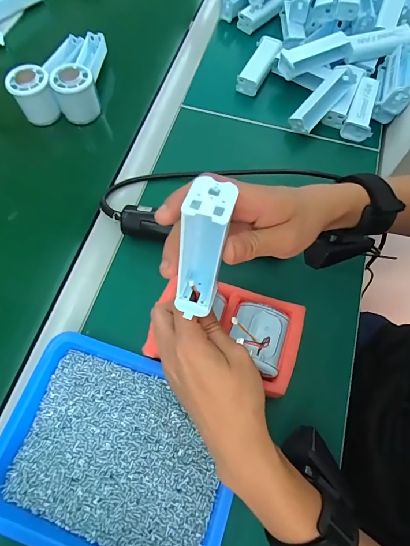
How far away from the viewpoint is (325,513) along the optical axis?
0.764 ft

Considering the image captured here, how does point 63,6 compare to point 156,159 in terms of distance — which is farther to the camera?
point 63,6

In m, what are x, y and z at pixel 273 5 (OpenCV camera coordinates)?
(0.118, -0.463, 0.588)

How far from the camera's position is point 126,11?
1.633 meters

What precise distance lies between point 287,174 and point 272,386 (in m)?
0.266

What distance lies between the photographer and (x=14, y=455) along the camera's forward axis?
1.068 ft

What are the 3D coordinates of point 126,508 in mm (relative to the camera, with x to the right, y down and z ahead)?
(-71, 212, 305)

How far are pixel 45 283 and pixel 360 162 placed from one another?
0.884 meters

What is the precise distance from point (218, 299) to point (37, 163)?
31.39 inches

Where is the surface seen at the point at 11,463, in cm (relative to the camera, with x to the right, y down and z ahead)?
(-18.3, 18.1, 32.2)

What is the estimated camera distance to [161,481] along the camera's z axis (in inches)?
12.26

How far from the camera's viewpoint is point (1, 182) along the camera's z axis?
2.881 ft

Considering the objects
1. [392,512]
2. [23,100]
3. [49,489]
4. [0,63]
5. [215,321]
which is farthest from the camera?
[0,63]

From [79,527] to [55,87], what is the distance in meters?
0.511

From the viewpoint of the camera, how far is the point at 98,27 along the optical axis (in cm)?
165.2

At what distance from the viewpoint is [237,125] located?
514mm

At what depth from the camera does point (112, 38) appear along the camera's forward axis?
68.06 inches

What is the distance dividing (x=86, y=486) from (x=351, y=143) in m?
0.533

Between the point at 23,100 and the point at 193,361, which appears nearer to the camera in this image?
the point at 193,361

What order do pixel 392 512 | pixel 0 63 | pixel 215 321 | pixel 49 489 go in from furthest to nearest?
pixel 0 63 → pixel 392 512 → pixel 49 489 → pixel 215 321

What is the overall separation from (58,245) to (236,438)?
94.7 cm

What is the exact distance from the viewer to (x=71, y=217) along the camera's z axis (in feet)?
3.343

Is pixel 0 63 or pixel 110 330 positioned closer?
pixel 110 330
